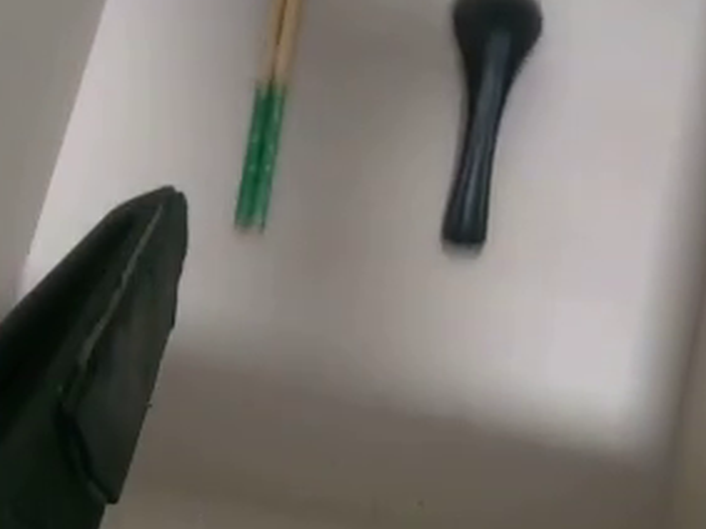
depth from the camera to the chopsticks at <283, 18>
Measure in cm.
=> 42.8 cm
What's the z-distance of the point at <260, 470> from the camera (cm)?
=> 40.0 cm
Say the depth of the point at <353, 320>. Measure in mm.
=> 410 mm
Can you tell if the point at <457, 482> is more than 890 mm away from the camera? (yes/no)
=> No
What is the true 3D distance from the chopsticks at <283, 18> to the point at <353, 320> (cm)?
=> 16.3 cm
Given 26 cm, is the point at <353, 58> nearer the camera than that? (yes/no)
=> No
